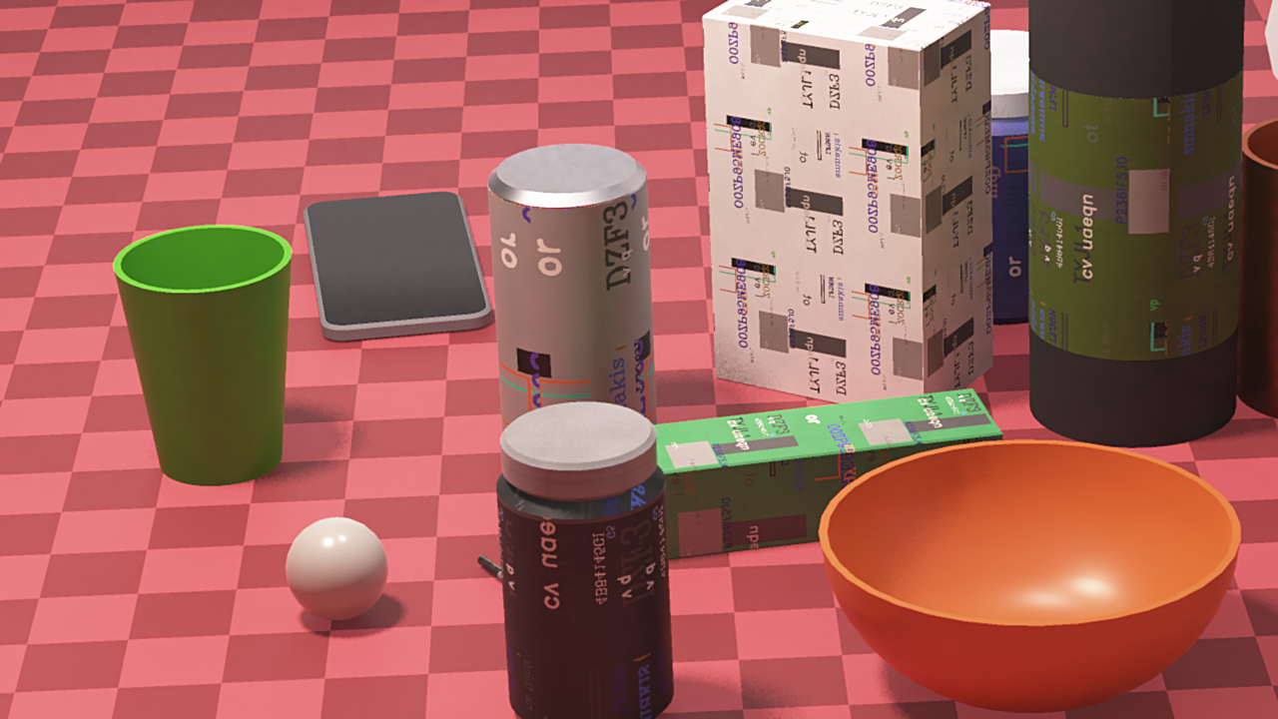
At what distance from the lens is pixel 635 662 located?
144.7cm

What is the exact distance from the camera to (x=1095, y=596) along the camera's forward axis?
5.010 ft

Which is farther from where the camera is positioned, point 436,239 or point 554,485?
point 436,239

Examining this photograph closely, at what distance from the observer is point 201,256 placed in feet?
5.558

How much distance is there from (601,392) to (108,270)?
0.339 metres

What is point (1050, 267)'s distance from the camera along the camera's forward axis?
1660 mm

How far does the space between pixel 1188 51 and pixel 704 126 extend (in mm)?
480

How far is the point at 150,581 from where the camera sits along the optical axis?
62.77 inches

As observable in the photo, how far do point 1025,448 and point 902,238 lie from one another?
16.2cm

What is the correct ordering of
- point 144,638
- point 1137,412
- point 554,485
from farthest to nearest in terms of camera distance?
point 1137,412 > point 144,638 > point 554,485

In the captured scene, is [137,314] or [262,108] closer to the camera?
[137,314]

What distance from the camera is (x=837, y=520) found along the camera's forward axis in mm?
1498

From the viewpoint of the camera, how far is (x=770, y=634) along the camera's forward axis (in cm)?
153.1

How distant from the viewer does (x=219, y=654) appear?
1535 millimetres

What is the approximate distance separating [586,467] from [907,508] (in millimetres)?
172

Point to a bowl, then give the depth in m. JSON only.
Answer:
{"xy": [1029, 565], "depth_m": 1.540}

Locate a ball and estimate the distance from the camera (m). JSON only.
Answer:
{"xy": [336, 568], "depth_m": 1.533}

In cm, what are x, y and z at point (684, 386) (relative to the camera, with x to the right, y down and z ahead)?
(2.0, 1.2, 174.7)

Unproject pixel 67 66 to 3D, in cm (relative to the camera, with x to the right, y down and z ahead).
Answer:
(-31.0, -15.9, 217.1)
